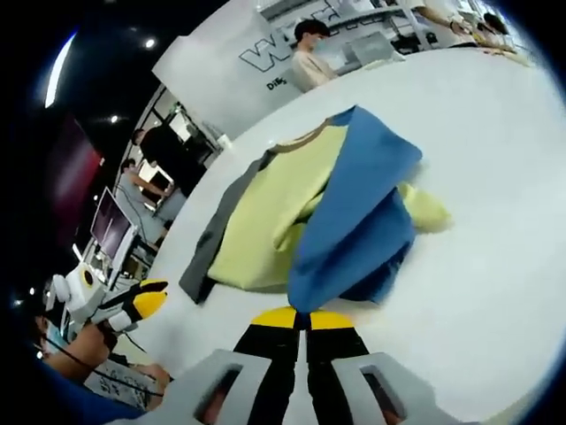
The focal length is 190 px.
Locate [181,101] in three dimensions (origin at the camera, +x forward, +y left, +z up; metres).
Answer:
(2.008, 1.683, 1.818)

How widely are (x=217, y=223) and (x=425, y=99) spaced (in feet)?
1.453

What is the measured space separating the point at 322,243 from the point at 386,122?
0.251 metres

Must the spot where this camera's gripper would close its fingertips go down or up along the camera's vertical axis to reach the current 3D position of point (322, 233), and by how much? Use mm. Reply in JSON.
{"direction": "up", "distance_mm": 48}

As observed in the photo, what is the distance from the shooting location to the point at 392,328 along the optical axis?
0.095 metres

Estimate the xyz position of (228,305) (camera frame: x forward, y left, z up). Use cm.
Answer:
(19.5, 7.6, -9.8)

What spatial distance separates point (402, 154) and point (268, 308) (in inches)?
7.81

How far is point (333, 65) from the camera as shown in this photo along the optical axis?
61.69 inches

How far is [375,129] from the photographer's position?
20.1 cm

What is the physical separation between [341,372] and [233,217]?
25.9 centimetres

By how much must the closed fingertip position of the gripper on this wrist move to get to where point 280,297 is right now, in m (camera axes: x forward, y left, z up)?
(0.036, 0.023, -0.014)

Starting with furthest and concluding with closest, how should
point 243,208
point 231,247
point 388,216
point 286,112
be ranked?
point 286,112 > point 243,208 > point 231,247 > point 388,216

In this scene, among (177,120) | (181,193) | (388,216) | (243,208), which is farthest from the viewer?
(177,120)

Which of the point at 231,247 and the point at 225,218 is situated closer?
the point at 231,247

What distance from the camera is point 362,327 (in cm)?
10.8

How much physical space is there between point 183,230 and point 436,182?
60.5cm

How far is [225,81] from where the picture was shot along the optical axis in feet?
6.482

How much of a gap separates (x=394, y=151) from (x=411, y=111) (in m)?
0.158

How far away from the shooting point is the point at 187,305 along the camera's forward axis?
24.6cm

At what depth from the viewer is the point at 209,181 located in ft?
2.319

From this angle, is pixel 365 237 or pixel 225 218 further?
pixel 225 218

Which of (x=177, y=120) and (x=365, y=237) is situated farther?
(x=177, y=120)

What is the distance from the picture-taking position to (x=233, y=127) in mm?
2428

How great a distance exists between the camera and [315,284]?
0.357 ft

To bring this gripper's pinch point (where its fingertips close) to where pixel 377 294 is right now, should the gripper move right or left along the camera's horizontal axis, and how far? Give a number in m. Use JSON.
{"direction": "right", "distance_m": 0.045}

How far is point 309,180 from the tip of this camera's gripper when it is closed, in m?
0.119

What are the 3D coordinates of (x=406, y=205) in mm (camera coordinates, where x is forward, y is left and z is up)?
(131, -91, 13)
